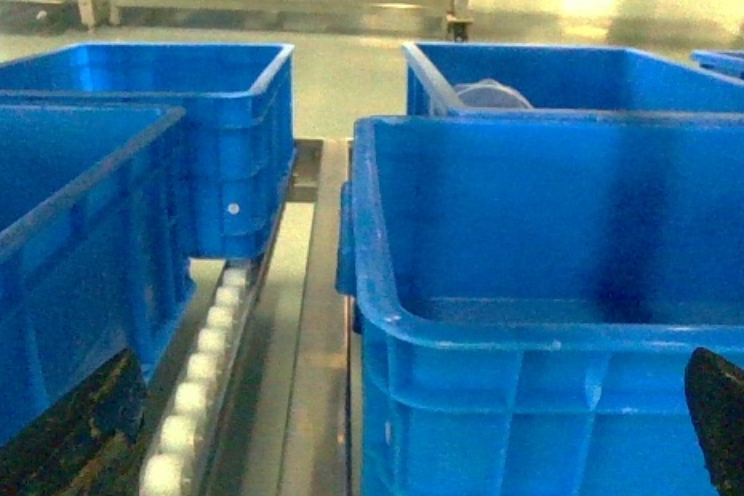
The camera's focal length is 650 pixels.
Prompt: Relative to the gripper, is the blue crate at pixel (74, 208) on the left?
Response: Yes.

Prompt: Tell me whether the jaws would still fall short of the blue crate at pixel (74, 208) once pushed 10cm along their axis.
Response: Yes.

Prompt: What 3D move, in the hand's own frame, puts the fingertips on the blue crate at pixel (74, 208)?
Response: Left by 15.8cm, down by 9.2cm, forward by 22.4cm.

